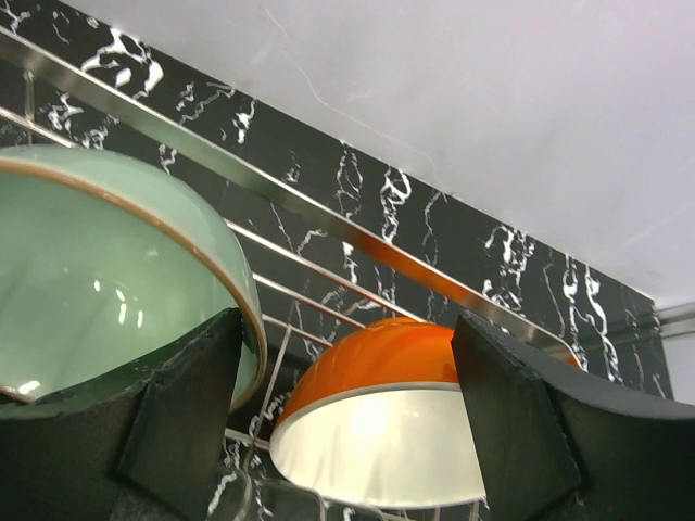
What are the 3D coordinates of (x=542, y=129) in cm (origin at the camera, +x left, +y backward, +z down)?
(-13.9, -30.9, -9.9)

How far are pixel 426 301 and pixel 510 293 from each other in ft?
0.333

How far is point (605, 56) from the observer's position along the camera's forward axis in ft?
0.832

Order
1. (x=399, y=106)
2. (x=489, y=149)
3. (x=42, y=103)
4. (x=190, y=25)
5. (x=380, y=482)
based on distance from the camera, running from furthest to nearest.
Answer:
(x=489, y=149)
(x=399, y=106)
(x=190, y=25)
(x=42, y=103)
(x=380, y=482)

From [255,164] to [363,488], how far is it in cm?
21.4

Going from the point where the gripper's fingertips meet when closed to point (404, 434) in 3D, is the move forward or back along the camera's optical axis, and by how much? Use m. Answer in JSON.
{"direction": "forward", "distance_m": 0.061}

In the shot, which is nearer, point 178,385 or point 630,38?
point 178,385

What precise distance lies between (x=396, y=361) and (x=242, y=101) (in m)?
0.244

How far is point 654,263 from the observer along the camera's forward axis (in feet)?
1.460

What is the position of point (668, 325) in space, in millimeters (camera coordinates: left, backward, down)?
(-392, -521, 74)

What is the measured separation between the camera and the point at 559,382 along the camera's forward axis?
0.083 meters

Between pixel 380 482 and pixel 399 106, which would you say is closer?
pixel 380 482

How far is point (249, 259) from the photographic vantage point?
270mm

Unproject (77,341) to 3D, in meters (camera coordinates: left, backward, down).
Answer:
(0.110, -0.169, 0.031)

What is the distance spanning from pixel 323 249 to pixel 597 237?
0.288 m

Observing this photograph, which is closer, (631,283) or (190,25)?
(190,25)

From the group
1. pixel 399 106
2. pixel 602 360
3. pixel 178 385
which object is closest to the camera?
pixel 178 385

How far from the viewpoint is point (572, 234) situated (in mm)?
421

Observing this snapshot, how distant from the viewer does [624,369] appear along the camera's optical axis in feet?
1.414

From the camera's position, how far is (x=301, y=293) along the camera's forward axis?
27.9 cm

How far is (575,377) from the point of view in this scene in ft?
0.287

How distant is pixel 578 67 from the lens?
0.858 ft

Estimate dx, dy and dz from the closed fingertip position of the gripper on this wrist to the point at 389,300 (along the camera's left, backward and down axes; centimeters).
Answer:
(-2.9, -16.4, 0.6)

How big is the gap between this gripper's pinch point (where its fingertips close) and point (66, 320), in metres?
0.112

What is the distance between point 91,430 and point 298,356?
20.2 centimetres

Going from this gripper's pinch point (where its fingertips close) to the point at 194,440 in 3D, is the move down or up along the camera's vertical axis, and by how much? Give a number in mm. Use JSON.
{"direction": "down", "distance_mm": 23}

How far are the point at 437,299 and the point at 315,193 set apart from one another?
0.410ft
